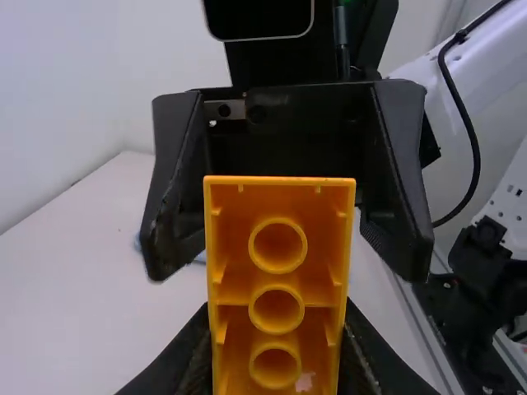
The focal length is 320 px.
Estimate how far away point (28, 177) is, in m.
0.578
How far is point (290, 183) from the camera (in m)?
0.076
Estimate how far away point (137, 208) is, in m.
0.660
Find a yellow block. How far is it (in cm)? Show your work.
Location: (278, 230)
Endpoints: (207, 285), (347, 285)
Size in pixels = 347 - 207 = 140 px
Real size ≈ 3.3 cm
Distance from the camera = focal length · real size / size in pixels = 320 · 3.3 / 140 = 7.5 cm
